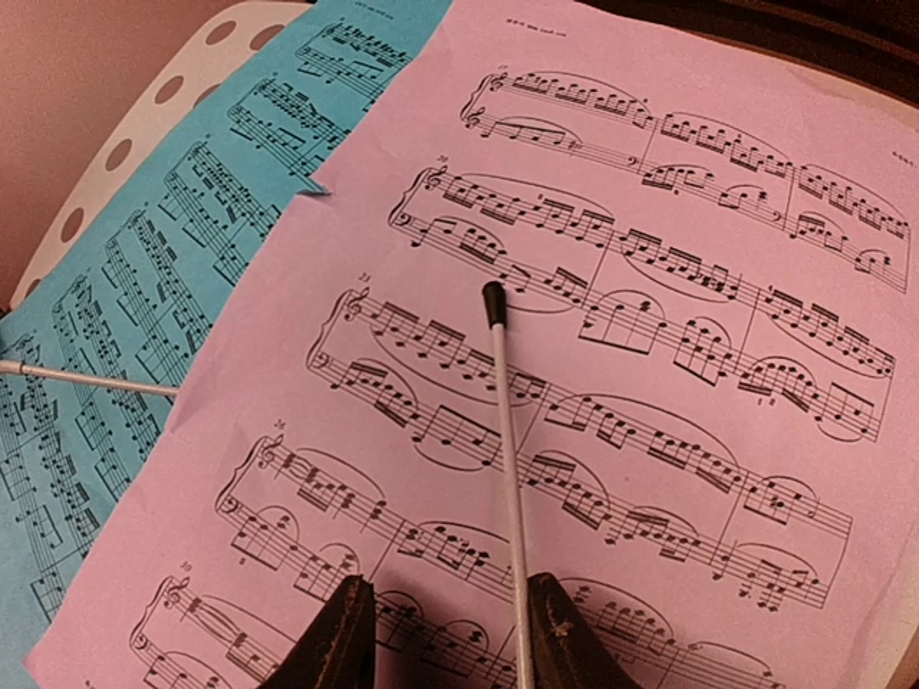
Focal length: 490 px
- Moving the center of a region of interest from the blue page near x=129, y=307 over to the pink page near x=687, y=216, is the horizontal move to the left or right? Format: JSON
- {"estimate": "right"}
- To spot the pink page near x=687, y=216 near the end of an edge-to-edge sweep of the photo, should the sweep begin at the left or right edge? Format: JSON
- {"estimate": "left"}
